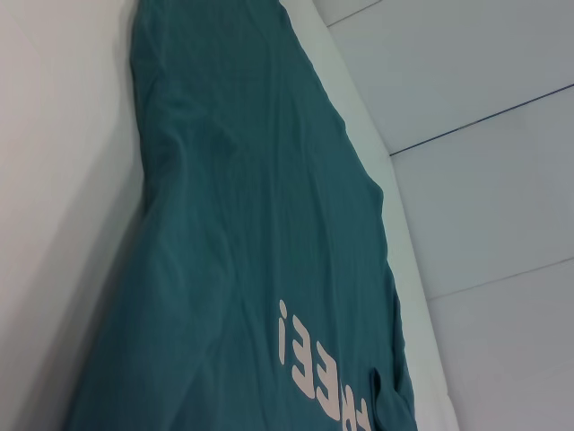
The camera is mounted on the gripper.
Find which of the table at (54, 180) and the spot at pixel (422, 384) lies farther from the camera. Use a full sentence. Between the spot at pixel (422, 384) and the table at (54, 180), the one that lies farther from the camera is the spot at pixel (422, 384).
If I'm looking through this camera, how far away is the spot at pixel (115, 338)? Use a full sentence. The spot at pixel (115, 338) sits 189 millimeters from the camera.
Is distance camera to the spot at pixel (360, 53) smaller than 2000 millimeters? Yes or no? yes
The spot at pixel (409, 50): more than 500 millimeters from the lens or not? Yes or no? yes
